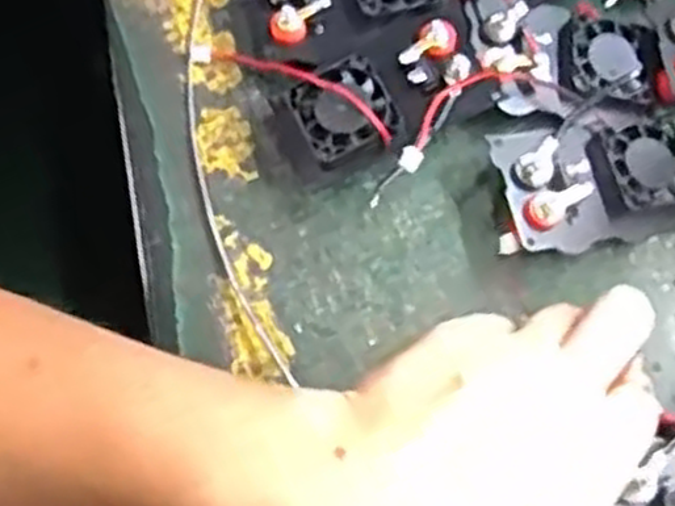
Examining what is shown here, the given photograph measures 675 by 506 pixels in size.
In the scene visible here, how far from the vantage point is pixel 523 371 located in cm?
33.2

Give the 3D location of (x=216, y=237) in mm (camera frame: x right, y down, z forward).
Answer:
(-54, -7, 437)

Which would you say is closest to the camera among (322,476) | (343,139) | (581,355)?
(322,476)

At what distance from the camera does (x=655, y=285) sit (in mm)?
433

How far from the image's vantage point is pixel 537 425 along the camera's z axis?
1.068 ft

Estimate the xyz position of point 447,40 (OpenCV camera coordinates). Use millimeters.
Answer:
(48, -94, 434)

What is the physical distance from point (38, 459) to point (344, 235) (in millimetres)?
182

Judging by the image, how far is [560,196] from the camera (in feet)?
1.376

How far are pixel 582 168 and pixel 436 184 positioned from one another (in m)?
0.065

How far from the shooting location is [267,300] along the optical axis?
42.9 centimetres

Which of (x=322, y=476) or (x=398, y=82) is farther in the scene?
(x=398, y=82)

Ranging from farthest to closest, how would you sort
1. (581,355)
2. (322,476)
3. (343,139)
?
(343,139) → (581,355) → (322,476)

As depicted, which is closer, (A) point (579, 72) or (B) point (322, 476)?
(B) point (322, 476)

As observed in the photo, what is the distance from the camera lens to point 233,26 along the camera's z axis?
0.468 m

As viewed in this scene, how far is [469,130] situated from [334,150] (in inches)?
2.85

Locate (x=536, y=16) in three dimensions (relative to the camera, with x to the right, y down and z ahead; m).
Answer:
(0.092, -0.109, 0.456)

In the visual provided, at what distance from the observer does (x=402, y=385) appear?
12.82 inches

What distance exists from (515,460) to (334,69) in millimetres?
194

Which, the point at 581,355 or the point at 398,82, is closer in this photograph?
the point at 581,355

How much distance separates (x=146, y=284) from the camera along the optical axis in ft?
1.409

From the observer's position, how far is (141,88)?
0.461 m

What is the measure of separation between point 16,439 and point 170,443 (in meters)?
0.048

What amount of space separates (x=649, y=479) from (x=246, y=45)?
25.8 cm
